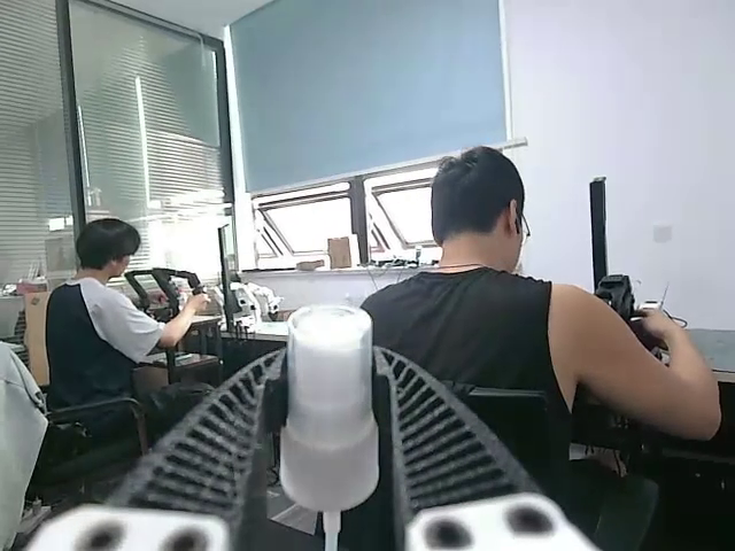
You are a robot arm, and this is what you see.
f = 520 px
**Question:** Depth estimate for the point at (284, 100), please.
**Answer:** 122.8 inches.

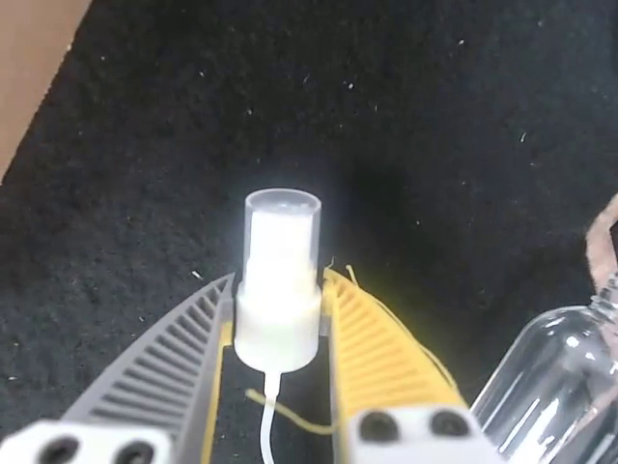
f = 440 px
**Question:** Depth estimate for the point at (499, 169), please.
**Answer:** 5.7 inches.

